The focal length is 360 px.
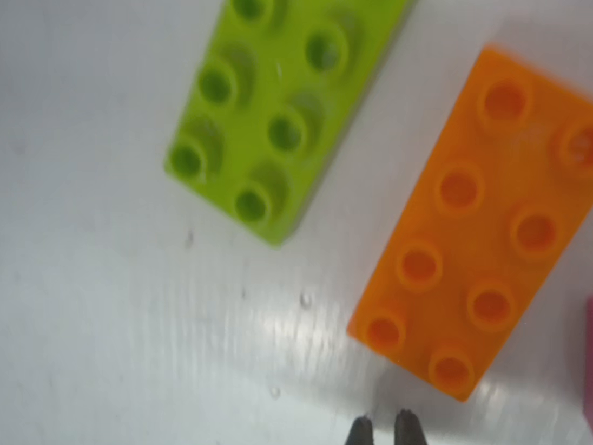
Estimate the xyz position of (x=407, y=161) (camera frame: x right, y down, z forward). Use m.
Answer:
(0.026, -0.013, 0.081)

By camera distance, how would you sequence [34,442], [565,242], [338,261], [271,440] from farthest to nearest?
[34,442] > [271,440] > [338,261] > [565,242]

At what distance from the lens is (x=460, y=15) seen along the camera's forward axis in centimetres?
7.1

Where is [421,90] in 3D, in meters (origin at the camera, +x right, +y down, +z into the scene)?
(0.028, -0.027, 0.077)

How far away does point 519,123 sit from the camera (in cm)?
6.2

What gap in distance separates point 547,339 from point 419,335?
3.4cm

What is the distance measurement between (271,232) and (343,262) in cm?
2.0

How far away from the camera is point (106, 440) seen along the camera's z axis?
0.425 ft

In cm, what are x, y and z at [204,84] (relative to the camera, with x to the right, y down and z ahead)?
(-1.9, -2.8, 8.1)

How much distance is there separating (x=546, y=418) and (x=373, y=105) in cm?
8.7

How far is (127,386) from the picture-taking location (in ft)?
0.40

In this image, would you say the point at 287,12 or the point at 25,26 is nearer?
the point at 287,12

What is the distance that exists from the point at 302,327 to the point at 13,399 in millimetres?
106

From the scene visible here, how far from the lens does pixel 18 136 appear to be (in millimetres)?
107

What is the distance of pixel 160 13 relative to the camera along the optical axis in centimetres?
8.8

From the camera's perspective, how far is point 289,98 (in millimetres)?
79

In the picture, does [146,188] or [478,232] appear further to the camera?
[146,188]

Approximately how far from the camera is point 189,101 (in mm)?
84

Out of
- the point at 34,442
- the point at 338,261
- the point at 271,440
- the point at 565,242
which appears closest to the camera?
the point at 565,242

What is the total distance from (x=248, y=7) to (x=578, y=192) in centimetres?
7.6

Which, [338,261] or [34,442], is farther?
[34,442]

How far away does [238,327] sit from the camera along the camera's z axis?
4.13 inches

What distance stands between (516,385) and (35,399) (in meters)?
0.15
